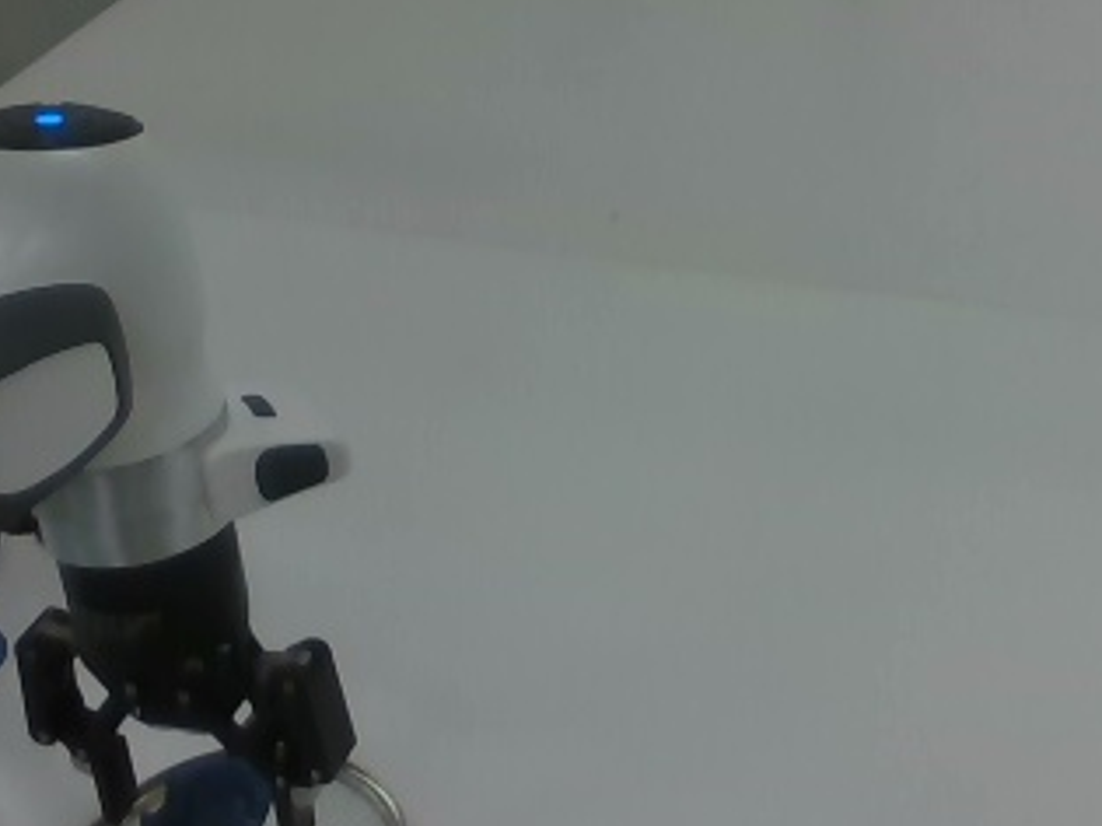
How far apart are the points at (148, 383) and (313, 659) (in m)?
0.153
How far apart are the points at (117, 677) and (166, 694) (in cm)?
2.3
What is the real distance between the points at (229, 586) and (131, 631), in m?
0.045
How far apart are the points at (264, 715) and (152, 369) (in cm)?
18.7
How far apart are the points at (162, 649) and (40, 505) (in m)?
0.081
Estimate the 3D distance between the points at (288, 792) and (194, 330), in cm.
22.3
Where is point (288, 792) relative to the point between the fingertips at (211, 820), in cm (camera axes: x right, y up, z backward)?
3.9, 2.0, 3.8
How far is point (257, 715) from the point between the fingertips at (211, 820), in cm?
6.9
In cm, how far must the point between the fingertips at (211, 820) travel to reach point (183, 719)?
7.0
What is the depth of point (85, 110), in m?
0.799
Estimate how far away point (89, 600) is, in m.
0.865
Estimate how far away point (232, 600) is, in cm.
88.7
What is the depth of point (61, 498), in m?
0.830
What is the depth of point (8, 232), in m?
0.756
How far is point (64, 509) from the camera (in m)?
0.833
